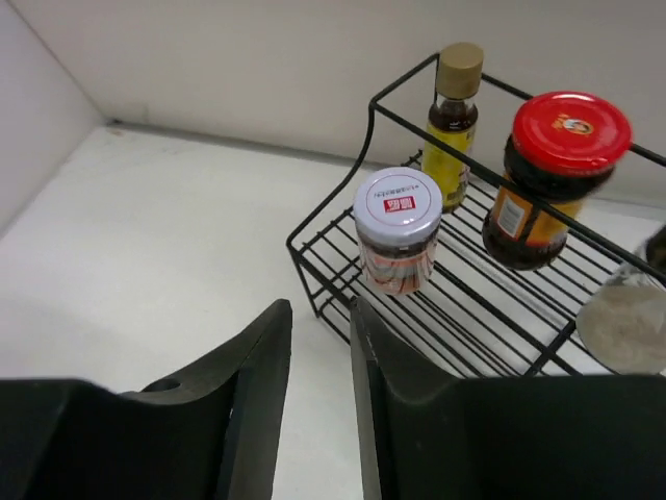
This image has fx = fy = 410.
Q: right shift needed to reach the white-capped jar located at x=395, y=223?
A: Yes.
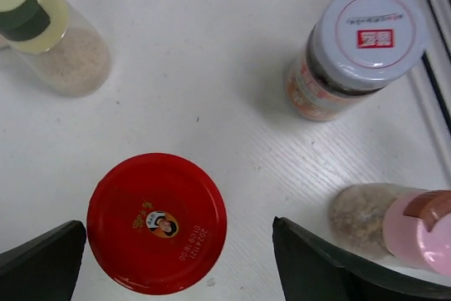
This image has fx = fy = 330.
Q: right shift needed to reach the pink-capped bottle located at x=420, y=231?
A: Yes.
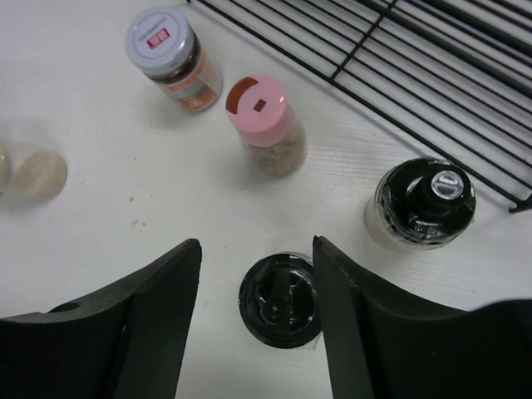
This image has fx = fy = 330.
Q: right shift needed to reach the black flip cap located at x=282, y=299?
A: Yes.
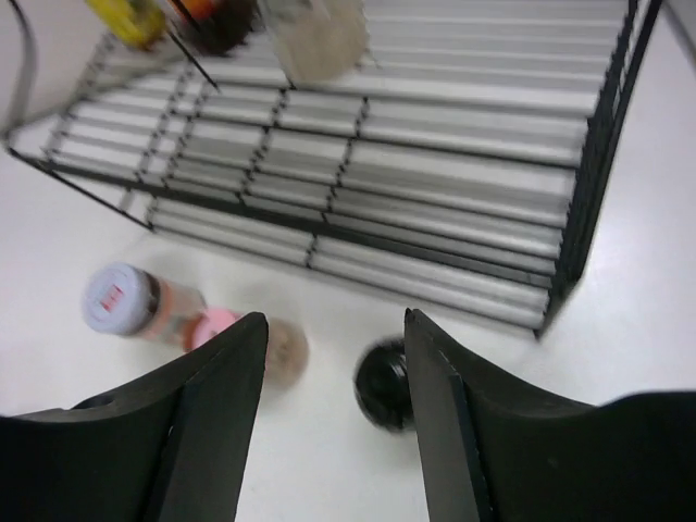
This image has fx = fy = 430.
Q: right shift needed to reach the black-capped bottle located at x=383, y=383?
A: Yes.
